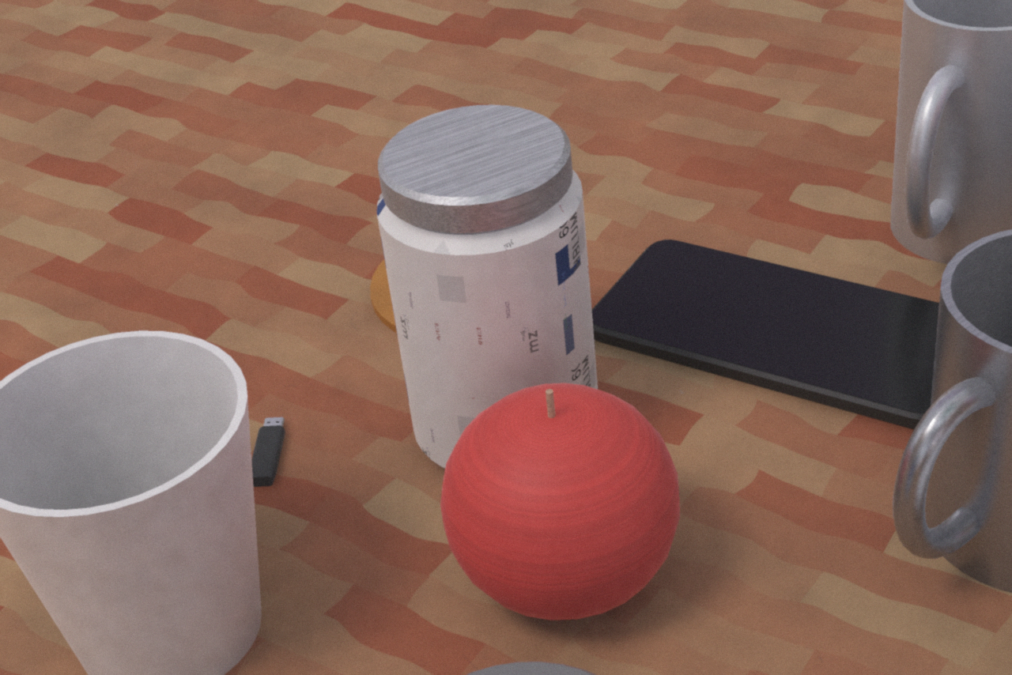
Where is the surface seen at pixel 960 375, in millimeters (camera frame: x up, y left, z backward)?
(-12, -145, -499)

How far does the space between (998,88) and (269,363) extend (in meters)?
0.324

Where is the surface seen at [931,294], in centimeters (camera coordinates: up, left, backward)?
(1.8, -18.2, -66.9)

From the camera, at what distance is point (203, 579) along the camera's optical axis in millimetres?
499

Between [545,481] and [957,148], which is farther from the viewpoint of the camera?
[957,148]

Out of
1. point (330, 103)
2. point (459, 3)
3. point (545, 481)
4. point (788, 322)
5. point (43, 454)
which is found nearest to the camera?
point (545, 481)

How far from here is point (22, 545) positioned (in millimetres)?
478

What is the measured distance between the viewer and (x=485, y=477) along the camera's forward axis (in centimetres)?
50.4

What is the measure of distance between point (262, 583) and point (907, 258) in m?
0.319

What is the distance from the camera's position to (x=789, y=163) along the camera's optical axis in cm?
76.7

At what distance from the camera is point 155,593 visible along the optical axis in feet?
1.608

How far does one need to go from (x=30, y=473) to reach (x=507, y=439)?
0.163 metres

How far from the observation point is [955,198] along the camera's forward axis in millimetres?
666

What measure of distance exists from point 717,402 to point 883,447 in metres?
0.068

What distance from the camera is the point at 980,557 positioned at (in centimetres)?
52.9

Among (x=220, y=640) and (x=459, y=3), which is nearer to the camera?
(x=220, y=640)

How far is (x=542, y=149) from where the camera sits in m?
0.544
